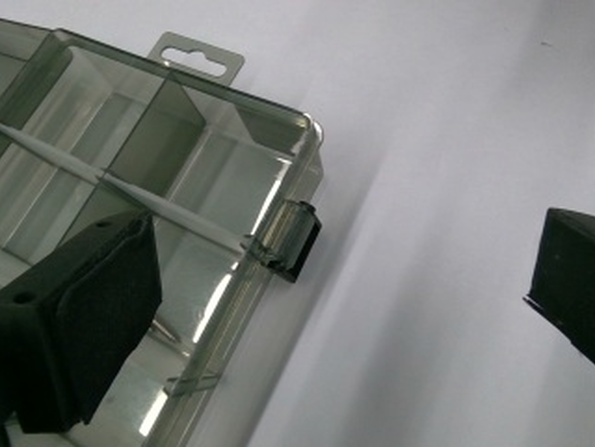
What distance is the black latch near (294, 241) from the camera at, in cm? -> 14.3 cm.
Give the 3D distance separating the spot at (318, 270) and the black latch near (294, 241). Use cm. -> 2.9 cm.
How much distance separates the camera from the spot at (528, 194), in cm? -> 16.0 cm.
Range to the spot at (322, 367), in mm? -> 155 mm.
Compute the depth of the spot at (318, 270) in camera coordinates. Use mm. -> 167 mm.
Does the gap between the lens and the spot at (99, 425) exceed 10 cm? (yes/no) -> Yes.
